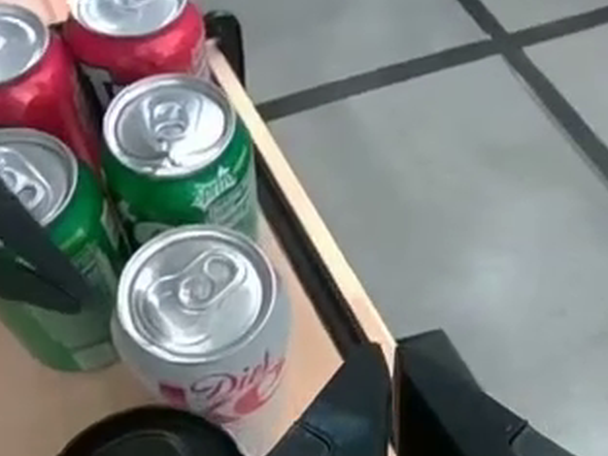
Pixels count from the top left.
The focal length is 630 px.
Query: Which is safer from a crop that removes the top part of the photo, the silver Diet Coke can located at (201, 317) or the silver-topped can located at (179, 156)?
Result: the silver Diet Coke can
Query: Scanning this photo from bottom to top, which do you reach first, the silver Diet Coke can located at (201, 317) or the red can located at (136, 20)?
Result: the silver Diet Coke can
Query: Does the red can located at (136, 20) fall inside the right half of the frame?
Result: no
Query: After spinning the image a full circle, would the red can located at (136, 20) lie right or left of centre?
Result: left
